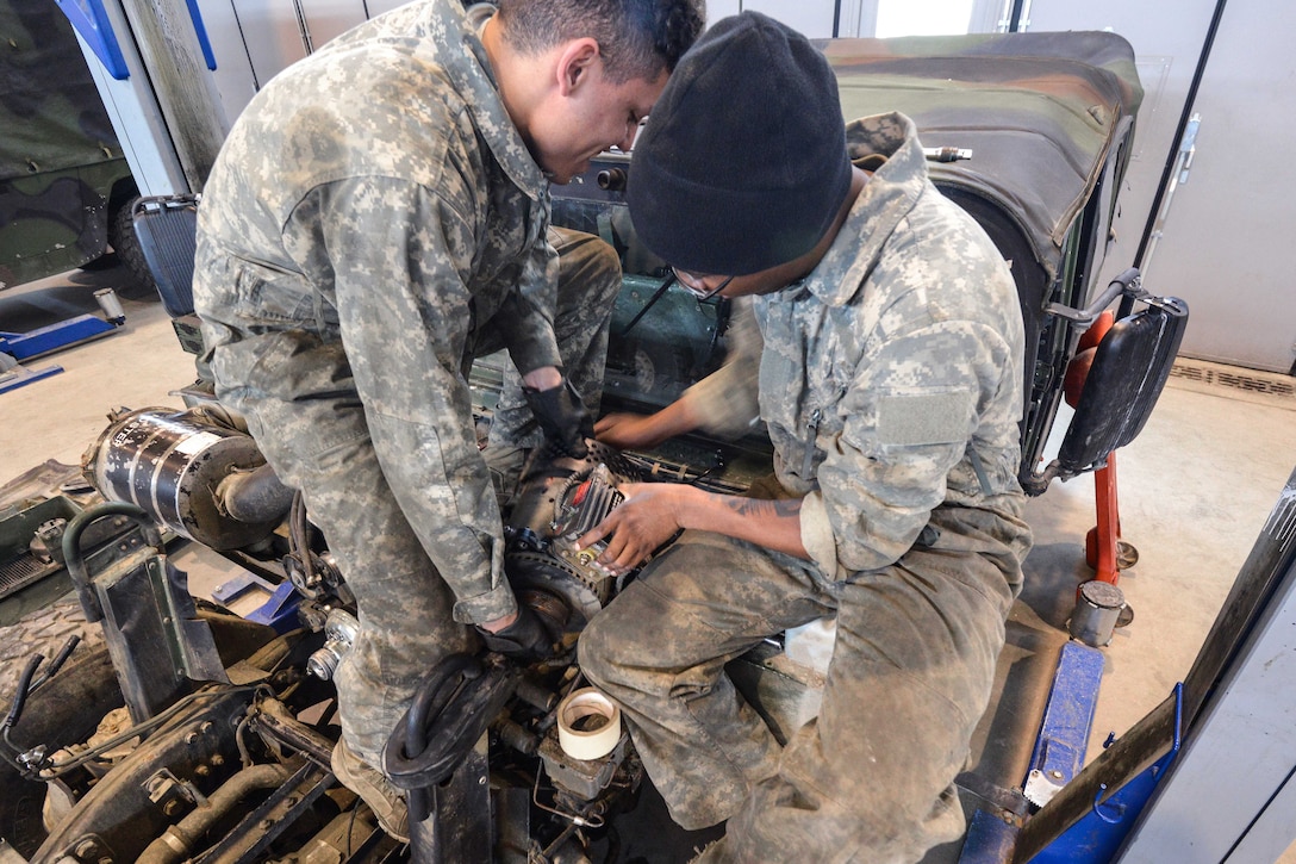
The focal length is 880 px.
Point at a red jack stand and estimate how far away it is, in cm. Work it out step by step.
Pixel: (1108, 527)
Endpoints: (1098, 317), (1106, 644)
Size in pixels = √((1106 - 1098)² + (644 - 317)²) = 327 px
Real size ≈ 81.0 cm
Distance from the camera = focal length · real size / size in pixels = 880 · 81.0 / 327 = 218.0 cm
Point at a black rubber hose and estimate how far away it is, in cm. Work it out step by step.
Pixel: (254, 496)
Endpoints: (217, 495), (292, 497)
Size in pixels = √((292 - 217)² + (497 - 495)²) = 75 px
Real size ≈ 16.2 cm
Distance from the camera = focal length · real size / size in pixels = 880 · 16.2 / 75 = 190.1 cm
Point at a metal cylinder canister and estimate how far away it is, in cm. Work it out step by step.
Pixel: (175, 472)
Endpoints: (100, 436), (276, 522)
Size in pixels = √((276 - 100)² + (522 - 436)²) = 196 px
Real size ≈ 43.6 cm
Distance from the camera = focal length · real size / size in pixels = 880 · 43.6 / 196 = 195.8 cm
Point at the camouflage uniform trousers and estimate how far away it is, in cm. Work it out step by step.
Pixel: (381, 524)
Endpoints: (342, 731), (556, 229)
Size in pixels = √((556 - 342)² + (731 - 229)²) = 546 px
Real size ≈ 89.8 cm
Distance from the camera = focal length · real size / size in pixels = 880 · 89.8 / 546 = 144.7 cm
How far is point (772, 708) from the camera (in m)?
1.548
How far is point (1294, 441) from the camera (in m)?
2.918
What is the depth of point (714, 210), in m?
1.087
